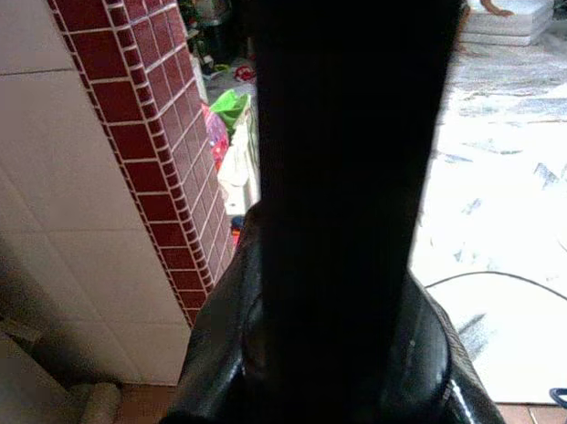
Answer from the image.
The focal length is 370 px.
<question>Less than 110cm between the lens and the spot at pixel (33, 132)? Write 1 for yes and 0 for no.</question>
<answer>1</answer>
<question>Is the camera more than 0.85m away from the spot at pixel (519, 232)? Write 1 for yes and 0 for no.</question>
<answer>1</answer>
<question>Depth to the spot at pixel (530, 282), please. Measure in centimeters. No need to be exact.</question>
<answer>99cm</answer>
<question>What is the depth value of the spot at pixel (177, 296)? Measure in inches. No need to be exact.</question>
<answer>25in</answer>
